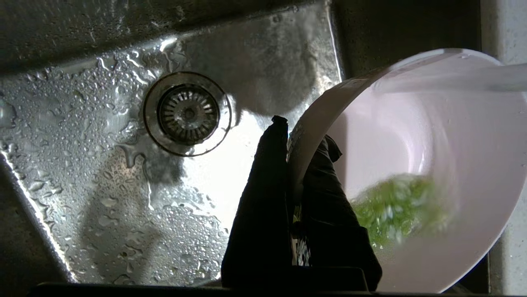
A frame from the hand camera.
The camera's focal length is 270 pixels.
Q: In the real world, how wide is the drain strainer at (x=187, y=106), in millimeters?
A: 117 millimeters
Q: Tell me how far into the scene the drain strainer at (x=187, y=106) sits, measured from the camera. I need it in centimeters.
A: 37.1 centimeters
